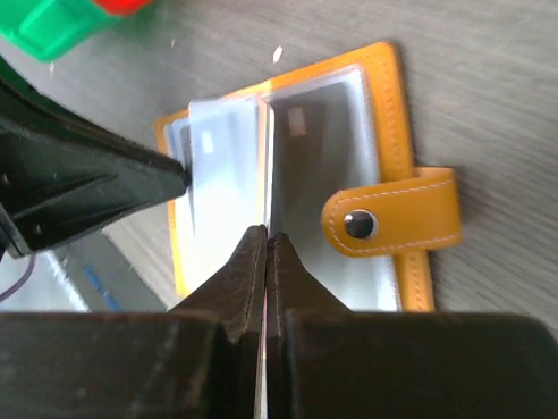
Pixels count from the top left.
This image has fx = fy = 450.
camera-to-point column 481, row 299 distance - 0.140 metres
point column 170, row 80 vs point column 520, row 92 nearer camera - Point column 520, row 92
point column 478, row 100 depth estimate - 0.126 metres
